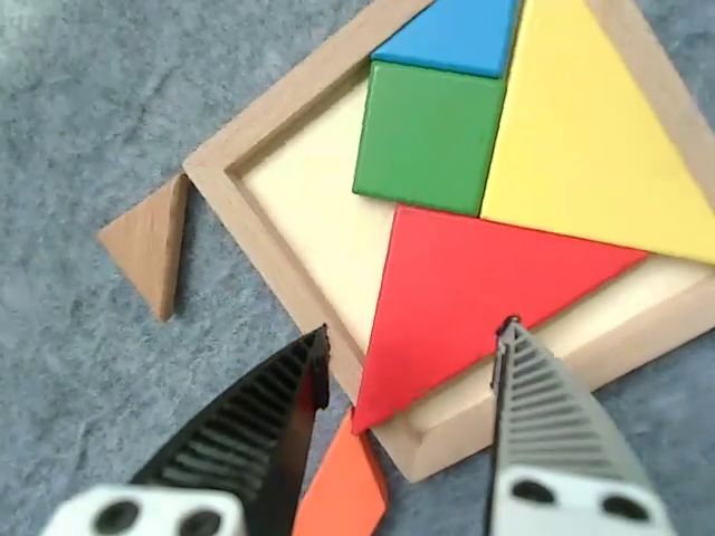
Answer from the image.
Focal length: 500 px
How far away from the viewer does the spot at pixel <312, 53> sit? 14.4 centimetres
How far into the scene is the spot at pixel <458, 248>, counting from the camera? 14.0 centimetres
What is the distance between the camera and the spot at pixel <156, 401>? 17.8 centimetres
Identify the one closer to the camera: the spot at pixel <77, 490> or the spot at pixel <304, 273>. The spot at pixel <304, 273>
What is the distance between the camera and the spot at pixel <437, 486>? 16.7 centimetres
the camera and the spot at pixel <168, 325> less than 9 centimetres apart? (Y/N) N
